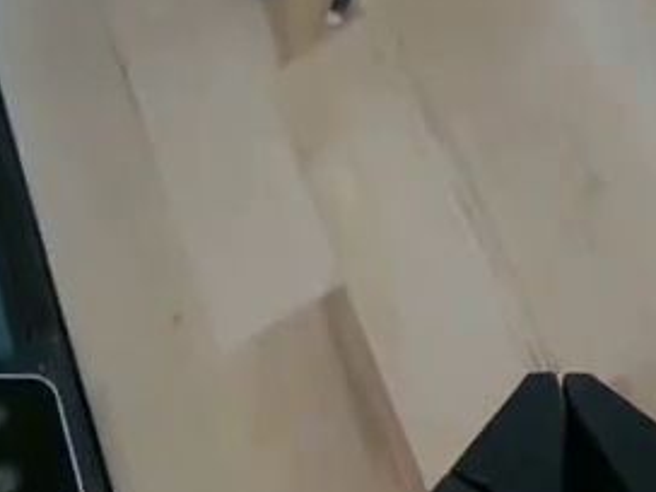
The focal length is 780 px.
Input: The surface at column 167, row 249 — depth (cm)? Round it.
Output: 25
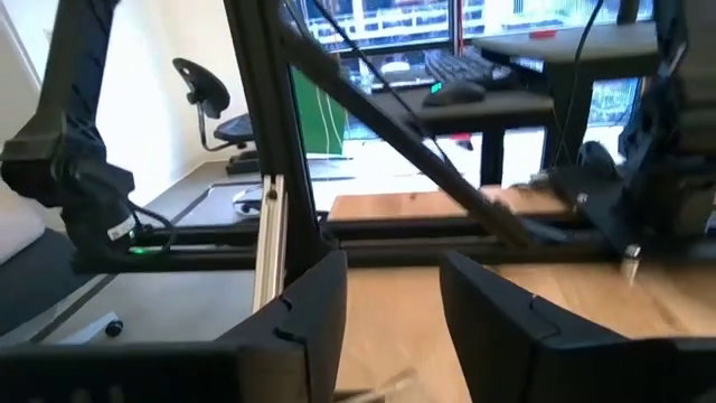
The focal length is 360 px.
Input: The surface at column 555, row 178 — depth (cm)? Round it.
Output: 46
